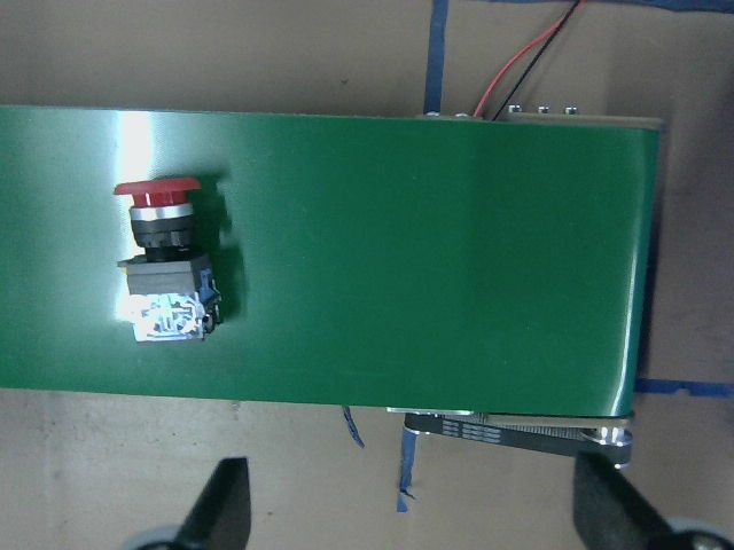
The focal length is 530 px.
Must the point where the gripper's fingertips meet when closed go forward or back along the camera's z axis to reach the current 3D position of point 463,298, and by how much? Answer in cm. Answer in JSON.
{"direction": "forward", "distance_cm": 11.7}

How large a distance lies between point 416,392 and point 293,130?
0.150 metres

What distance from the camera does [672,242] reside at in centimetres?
34.0

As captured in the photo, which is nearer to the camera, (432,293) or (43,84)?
(432,293)

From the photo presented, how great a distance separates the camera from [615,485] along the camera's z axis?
4.87 inches

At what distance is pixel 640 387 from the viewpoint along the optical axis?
0.353 metres

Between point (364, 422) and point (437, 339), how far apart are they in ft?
0.370

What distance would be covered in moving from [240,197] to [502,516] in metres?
0.277

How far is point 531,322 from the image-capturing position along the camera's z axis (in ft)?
0.910

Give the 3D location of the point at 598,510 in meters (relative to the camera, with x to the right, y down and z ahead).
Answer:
(0.055, 0.057, 0.129)

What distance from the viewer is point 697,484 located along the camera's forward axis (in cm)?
36.1

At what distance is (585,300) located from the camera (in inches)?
10.86

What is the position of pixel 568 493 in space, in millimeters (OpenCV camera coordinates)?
(136, 150, 365)

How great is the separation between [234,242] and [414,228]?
0.093m

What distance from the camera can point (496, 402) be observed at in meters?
0.282

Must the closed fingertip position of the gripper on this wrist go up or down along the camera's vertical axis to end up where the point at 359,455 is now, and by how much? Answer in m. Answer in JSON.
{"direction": "down", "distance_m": 0.066}

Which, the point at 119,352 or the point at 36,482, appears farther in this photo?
the point at 36,482

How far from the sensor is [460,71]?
0.329m

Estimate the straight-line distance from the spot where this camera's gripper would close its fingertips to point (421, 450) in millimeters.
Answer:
214

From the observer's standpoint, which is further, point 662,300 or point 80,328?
point 662,300

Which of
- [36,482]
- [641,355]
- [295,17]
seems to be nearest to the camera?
[295,17]

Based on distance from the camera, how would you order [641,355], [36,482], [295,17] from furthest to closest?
[36,482] > [641,355] > [295,17]

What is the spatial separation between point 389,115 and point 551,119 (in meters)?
0.106

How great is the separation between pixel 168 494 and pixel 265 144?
25.8 centimetres

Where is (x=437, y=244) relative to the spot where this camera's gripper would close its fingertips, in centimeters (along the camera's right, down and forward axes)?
(2.3, -7.3, 11.3)

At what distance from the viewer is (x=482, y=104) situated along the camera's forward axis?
328 mm

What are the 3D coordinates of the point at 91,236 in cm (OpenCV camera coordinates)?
(-14.5, -2.0, 27.7)
